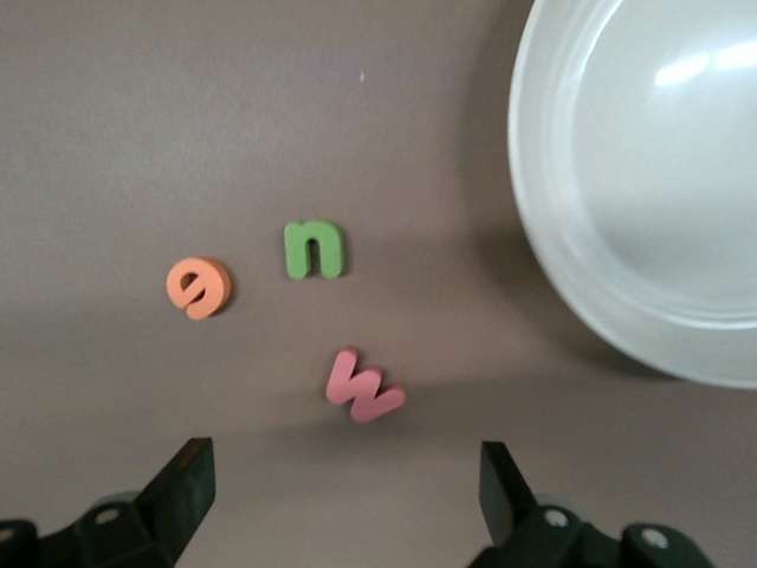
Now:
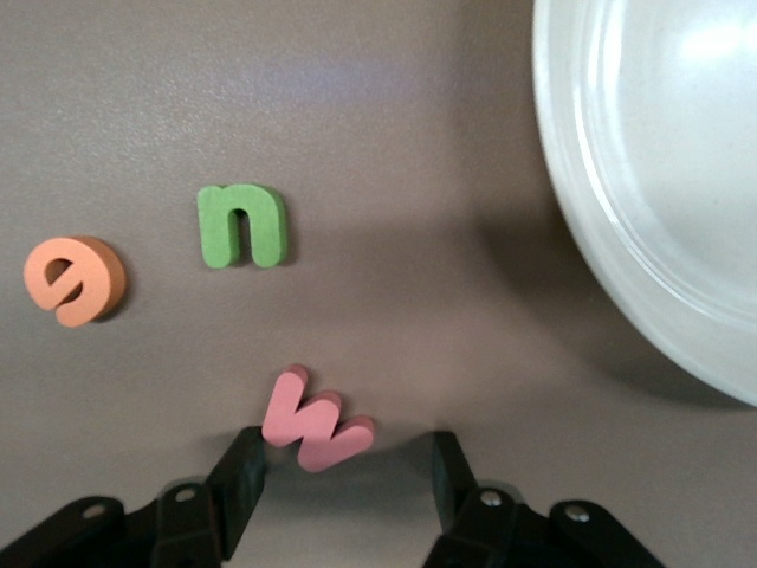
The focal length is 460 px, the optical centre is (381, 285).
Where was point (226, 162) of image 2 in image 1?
[302, 205]
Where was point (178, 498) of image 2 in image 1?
on the gripper
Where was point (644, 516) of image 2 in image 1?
[604, 458]
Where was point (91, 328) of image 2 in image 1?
[207, 321]
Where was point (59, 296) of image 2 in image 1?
[189, 298]
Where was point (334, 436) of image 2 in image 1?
[376, 396]
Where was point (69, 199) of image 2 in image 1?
[194, 231]
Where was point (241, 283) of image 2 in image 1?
[312, 289]
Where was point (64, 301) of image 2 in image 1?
[191, 302]
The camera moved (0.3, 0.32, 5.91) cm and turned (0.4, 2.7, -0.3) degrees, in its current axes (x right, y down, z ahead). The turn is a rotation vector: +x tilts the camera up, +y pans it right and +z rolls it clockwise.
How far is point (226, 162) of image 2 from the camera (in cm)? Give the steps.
Match in image 1: (302, 205)
Lens distortion: small
Corrected for the turn = (302, 205) rotated by (-0.4, -2.7, 0.3) degrees = (280, 207)
Shift in x = 280 - 226 = 54 px
Pixels from centre = 280 - 381 = -101 px
Depth = (focal length * move right - pixels from centre * move ahead) / shift = (460 * 0.3 - (-101) * 5.91) / 54 = (138 - (-596.91)) / 54 = 734.91 / 54 = 13.6 cm
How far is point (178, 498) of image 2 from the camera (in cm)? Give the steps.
Match in image 1: it moves with the camera, so can't triangulate
Depth by eye ≈ 11.2 cm
